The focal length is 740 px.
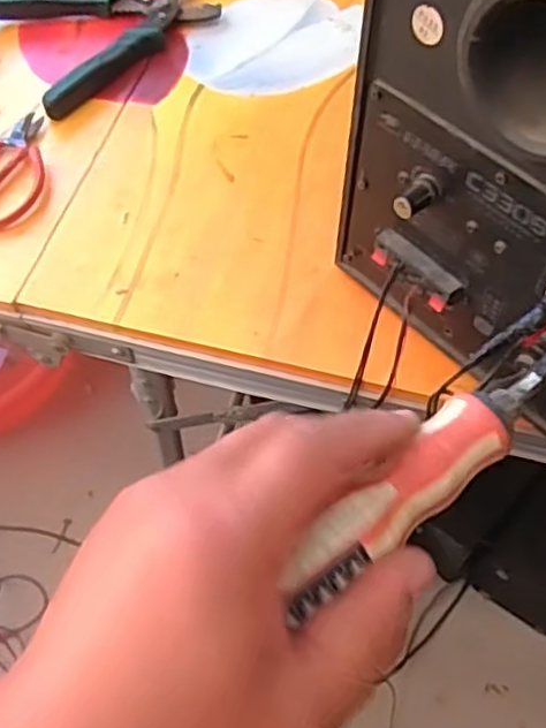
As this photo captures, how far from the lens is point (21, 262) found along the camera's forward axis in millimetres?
445

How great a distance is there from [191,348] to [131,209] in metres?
0.11

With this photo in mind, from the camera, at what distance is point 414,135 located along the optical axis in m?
0.33

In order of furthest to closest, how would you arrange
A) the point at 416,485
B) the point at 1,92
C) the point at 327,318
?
1. the point at 1,92
2. the point at 327,318
3. the point at 416,485

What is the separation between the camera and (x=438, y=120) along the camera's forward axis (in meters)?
0.31

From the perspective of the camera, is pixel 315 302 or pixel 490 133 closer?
pixel 490 133

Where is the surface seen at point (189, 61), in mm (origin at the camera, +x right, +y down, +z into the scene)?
(-61, -221, 539)

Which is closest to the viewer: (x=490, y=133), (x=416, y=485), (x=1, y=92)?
(x=416, y=485)

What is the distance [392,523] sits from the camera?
0.22 m

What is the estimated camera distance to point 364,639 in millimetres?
199

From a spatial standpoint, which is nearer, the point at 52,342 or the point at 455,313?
the point at 455,313

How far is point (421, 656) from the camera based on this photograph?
0.84 metres

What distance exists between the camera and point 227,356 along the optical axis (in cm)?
42.4

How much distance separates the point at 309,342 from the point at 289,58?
0.793 ft

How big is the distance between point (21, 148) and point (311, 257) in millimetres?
212

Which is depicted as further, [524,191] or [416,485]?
[524,191]

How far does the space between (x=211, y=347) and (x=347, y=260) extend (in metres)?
0.09

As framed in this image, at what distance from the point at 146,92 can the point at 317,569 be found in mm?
409

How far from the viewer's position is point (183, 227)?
1.501 feet

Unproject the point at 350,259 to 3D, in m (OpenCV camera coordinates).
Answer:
(0.044, -0.059, 0.420)

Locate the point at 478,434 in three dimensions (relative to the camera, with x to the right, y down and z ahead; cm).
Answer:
(6.5, 2.2, 23.5)

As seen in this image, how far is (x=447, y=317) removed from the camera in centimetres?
37.8
